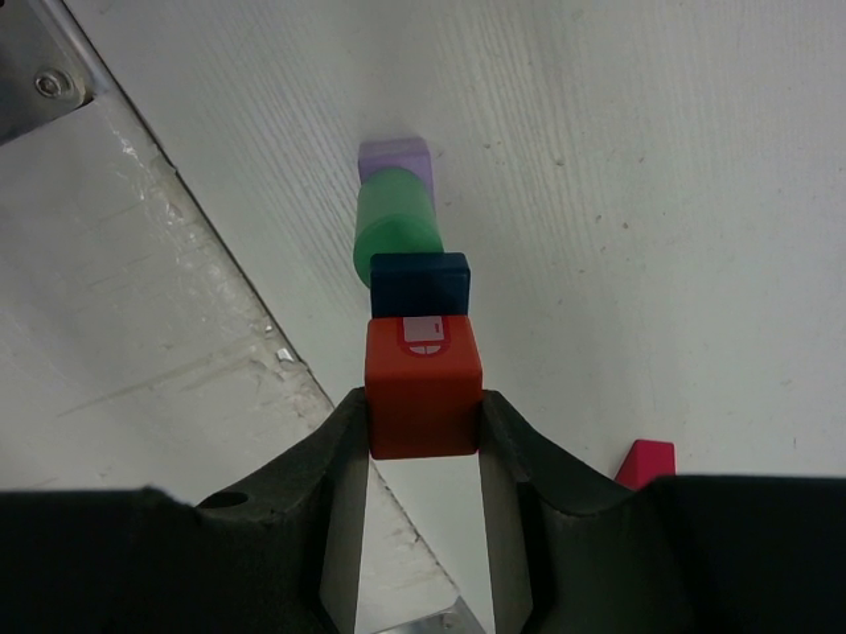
Once the picture is rotated 180 degrees, which would have the smaller top-origin y pixel value, the pale purple block seen at column 410, row 155 or the red wood block seen at column 421, row 363?
=> the red wood block
Which of the pale purple block seen at column 410, row 155 or the blue block seen at column 413, row 284 would a wiper moving downward from the image's top border reach sooner?
=> the pale purple block
